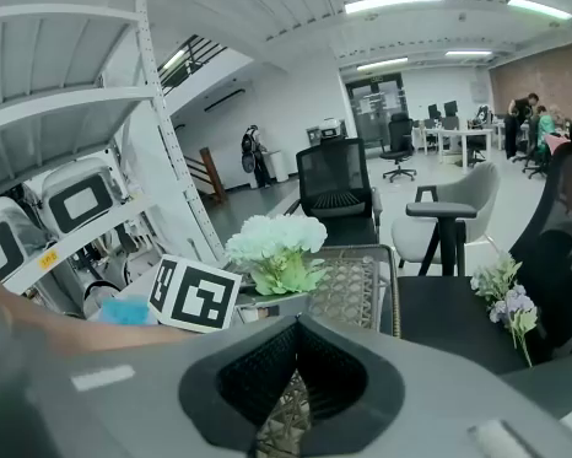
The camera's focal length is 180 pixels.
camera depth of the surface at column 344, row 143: 112.6 centimetres
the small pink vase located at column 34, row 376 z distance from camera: small pink vase not found
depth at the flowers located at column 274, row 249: 24.1 centimetres
